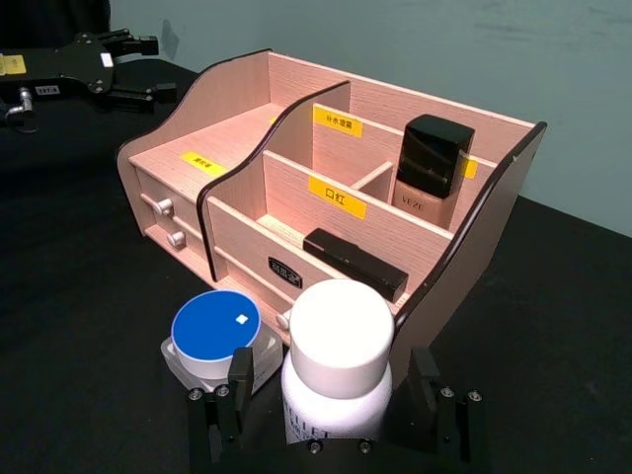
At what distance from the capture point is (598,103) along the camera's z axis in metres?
0.371

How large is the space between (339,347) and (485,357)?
0.665ft

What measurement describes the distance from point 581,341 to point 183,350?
0.288m

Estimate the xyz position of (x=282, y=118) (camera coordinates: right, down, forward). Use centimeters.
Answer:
(-2.4, -9.3, 30.4)

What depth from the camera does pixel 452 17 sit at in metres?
0.418

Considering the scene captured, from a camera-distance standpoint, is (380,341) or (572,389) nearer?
(380,341)

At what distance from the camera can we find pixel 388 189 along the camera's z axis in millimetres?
310

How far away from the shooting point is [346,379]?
0.125 m

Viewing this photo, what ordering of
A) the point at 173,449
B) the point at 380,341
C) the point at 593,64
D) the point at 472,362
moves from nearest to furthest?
the point at 380,341 → the point at 173,449 → the point at 472,362 → the point at 593,64

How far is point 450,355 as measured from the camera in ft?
0.927

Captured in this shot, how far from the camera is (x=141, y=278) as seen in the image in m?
0.336

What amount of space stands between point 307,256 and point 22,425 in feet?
0.685

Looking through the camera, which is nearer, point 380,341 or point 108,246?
point 380,341

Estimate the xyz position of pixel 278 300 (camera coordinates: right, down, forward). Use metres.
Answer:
(-0.025, 0.046, 0.283)

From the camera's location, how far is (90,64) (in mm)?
361

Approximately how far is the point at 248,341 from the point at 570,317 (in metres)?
0.260

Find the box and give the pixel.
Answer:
(296, 98)

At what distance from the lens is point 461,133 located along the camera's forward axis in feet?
0.759

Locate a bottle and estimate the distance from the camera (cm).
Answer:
(338, 347), 12.5 cm
